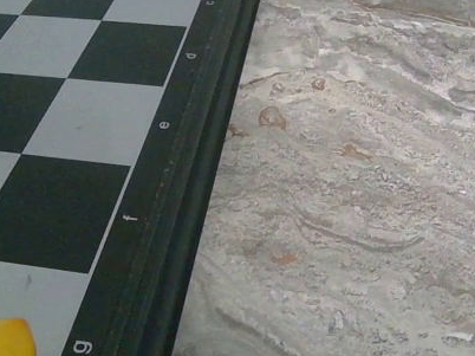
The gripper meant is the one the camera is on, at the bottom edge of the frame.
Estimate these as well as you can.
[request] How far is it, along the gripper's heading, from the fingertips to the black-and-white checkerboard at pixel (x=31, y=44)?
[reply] 5.3 inches or so.
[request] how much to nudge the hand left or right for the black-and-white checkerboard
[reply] Roughly 4.0 inches left.
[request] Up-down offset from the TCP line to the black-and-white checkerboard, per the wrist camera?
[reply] Just 1.3 inches up.
